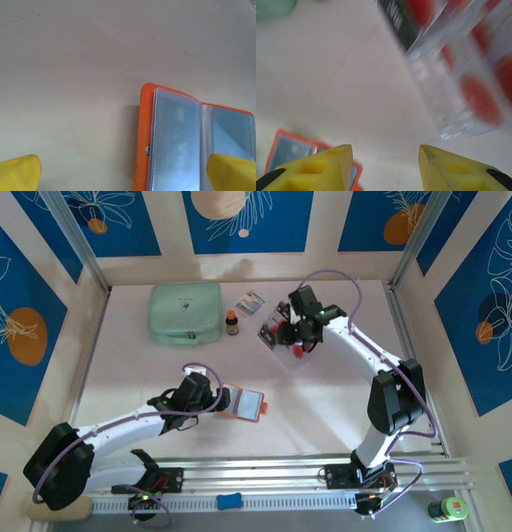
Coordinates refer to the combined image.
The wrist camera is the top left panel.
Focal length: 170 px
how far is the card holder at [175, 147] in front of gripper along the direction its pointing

Close to 0.03 m.

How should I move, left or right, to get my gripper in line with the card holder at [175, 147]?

Right, no doubt.

